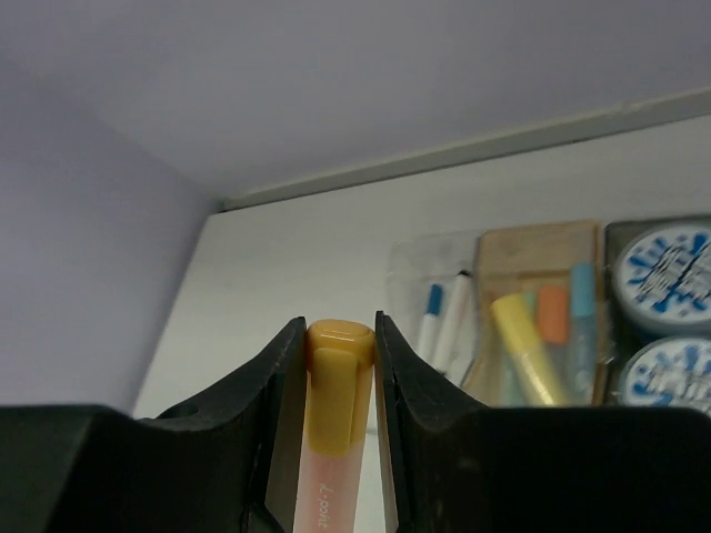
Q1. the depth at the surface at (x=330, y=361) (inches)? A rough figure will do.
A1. Around 5 inches.

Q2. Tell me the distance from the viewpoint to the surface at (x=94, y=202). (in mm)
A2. Around 624 millimeters.

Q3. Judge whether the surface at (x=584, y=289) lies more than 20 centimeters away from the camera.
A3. Yep.

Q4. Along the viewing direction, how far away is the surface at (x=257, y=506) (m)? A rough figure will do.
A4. Around 0.07 meters.

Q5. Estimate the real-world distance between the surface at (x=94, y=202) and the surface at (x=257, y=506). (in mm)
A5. Around 673 millimeters.

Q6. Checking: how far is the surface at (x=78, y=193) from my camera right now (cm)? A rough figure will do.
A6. Around 61 centimeters.

